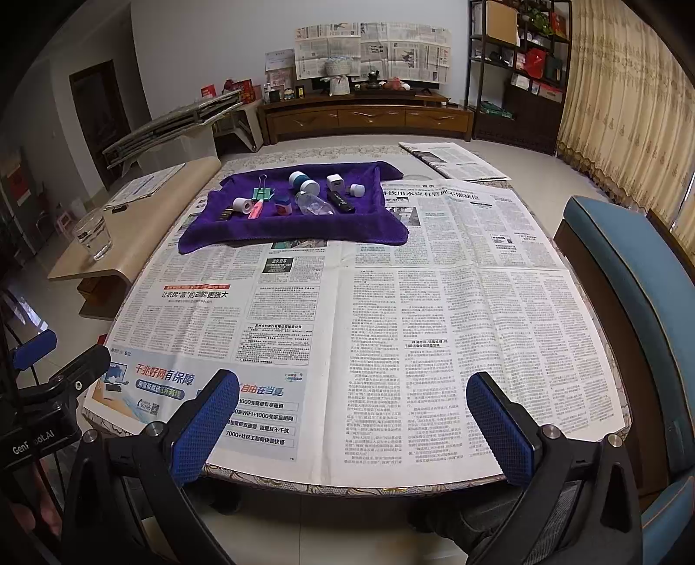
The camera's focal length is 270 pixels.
Query: If I'm looking through this camera, how far away is the surface at <252, 179>?
[1] 103.0 centimeters [2] 53.5 centimeters [3] 198.1 centimeters
Result: 2
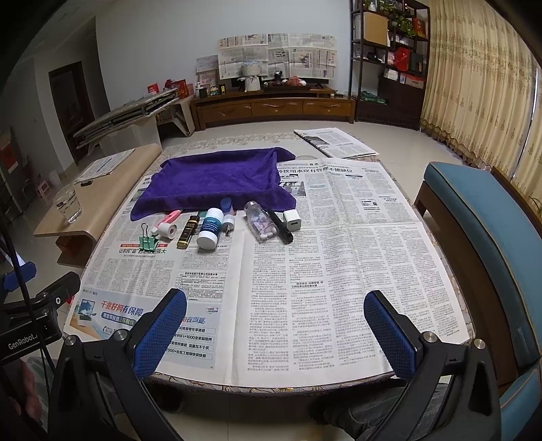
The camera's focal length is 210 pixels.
Query: If I'm looking through this camera, how far away is the surface at <171, 327>?
[1] 13.7 centimeters [2] 5.3 centimeters [3] 8.5 centimeters [4] 3.3 centimeters
Result: 3
